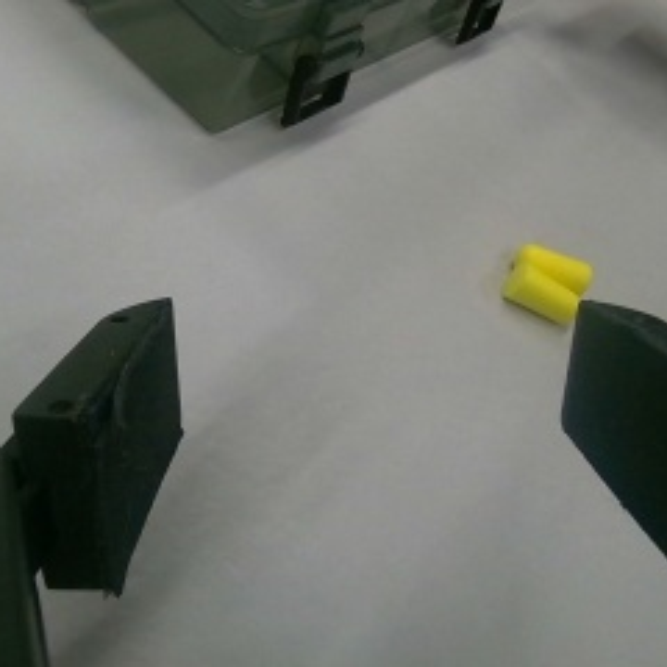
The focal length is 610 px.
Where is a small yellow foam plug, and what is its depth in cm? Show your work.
Pixel: (551, 276)
Edges: (515, 267), (578, 295)
Apparent size = sqrt((578 - 515)^2 + (295 - 267)^2) = 69 px
True size: about 2.3 cm
Distance = focal length * true size / apparent size = 610 * 2.3 / 69 = 20.3 cm
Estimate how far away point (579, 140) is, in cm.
26.8
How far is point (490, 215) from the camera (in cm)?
21.8
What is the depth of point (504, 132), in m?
0.25
